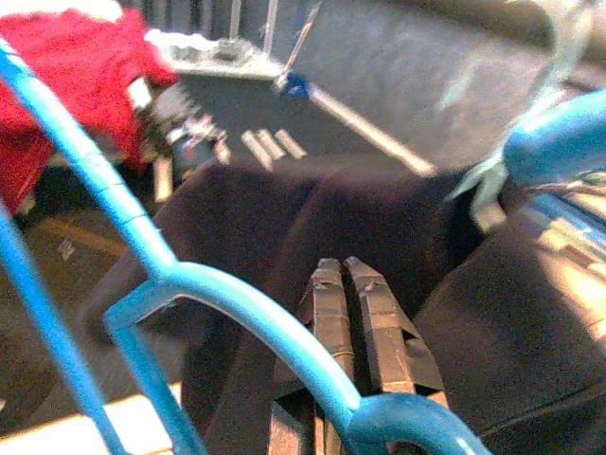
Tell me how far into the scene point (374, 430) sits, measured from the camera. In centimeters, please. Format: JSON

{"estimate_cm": 6.2}

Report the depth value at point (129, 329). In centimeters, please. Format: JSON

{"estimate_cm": 10.4}

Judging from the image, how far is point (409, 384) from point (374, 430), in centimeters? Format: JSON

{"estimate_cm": 1.0}

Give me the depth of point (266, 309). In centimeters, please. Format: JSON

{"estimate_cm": 7.5}

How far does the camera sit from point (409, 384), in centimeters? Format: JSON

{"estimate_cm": 6.7}

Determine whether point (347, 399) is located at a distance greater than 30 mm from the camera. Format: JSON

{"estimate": true}

